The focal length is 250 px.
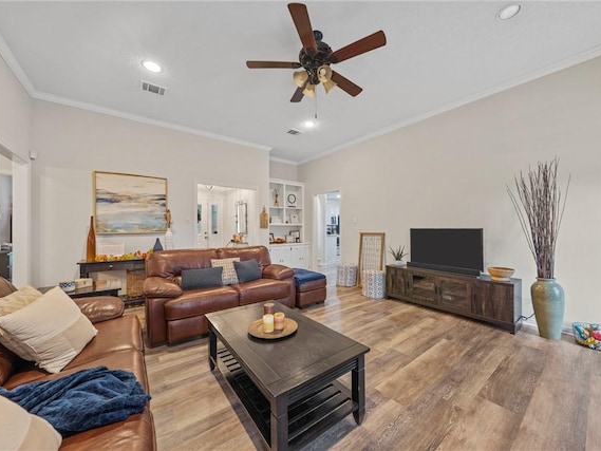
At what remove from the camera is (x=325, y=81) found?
2270 millimetres

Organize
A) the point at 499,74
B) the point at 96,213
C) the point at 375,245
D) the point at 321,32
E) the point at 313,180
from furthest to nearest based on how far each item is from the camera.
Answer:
the point at 313,180
the point at 375,245
the point at 96,213
the point at 499,74
the point at 321,32

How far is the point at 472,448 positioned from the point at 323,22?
3263 mm

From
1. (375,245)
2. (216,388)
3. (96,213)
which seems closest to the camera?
(216,388)

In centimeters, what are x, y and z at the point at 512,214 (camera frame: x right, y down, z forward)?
(273, -14, 306)

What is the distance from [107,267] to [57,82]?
2.49m

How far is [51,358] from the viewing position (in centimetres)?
143

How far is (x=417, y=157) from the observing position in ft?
13.5

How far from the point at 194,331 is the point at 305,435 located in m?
1.71

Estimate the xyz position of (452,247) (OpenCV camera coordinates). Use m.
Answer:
(2.16, 0.31, 3.41)

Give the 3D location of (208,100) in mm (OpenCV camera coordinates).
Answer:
(-1317, -1807, 3598)

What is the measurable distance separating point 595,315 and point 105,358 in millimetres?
4441

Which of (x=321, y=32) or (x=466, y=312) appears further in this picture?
(x=466, y=312)

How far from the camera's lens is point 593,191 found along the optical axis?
99.9 inches

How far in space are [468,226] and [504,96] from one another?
1.75 meters

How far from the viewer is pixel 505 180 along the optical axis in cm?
313

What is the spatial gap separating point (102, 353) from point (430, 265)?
3795 mm

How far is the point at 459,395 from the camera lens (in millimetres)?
1753

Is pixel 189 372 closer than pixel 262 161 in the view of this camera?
Yes

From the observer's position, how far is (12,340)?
1366 millimetres

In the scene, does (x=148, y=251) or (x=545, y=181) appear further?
(x=148, y=251)

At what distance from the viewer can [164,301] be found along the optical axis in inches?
102

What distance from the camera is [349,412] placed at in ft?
4.87
